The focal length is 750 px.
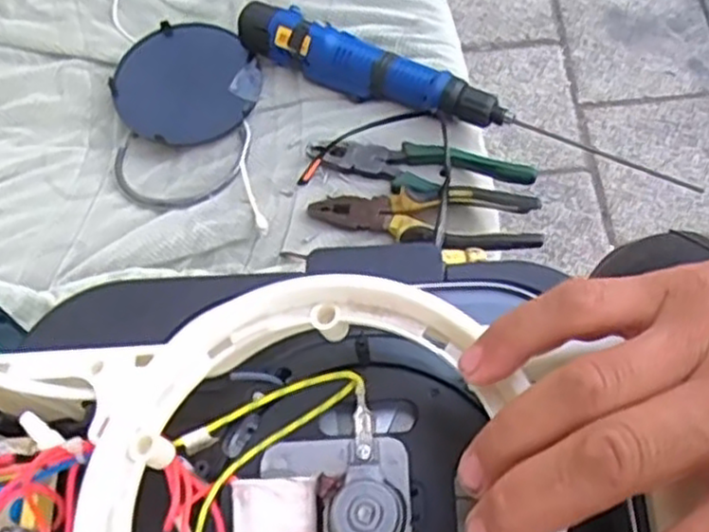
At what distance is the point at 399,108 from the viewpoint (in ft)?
2.197

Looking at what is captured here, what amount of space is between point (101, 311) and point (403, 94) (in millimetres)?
352

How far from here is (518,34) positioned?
1.159m

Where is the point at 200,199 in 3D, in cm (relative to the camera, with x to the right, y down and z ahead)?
(-14.1, -6.1, 69.3)

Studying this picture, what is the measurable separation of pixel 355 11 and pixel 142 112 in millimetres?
230

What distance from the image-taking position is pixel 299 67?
70.5 cm

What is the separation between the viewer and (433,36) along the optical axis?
2.319 ft

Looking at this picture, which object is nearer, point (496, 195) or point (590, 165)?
point (496, 195)

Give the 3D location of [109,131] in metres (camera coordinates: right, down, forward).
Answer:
(-0.233, -0.129, 0.725)

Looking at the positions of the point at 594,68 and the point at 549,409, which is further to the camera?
the point at 594,68

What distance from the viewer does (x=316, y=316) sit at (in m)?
0.291

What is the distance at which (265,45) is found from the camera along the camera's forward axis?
0.709m

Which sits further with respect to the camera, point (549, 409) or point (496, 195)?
point (496, 195)

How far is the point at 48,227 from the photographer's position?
0.660 m

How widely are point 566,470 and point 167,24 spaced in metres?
0.664

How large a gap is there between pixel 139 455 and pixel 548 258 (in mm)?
808

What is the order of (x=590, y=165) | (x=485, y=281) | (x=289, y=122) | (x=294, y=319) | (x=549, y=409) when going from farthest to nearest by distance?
(x=590, y=165) > (x=289, y=122) > (x=485, y=281) > (x=294, y=319) > (x=549, y=409)

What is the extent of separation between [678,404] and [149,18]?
68.9 cm

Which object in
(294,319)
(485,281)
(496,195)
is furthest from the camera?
(496,195)

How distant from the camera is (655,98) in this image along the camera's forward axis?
110.3 centimetres

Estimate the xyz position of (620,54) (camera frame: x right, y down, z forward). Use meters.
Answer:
(0.416, -0.331, 1.133)

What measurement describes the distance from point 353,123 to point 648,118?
0.612m

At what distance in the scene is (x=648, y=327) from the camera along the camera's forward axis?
0.760 feet
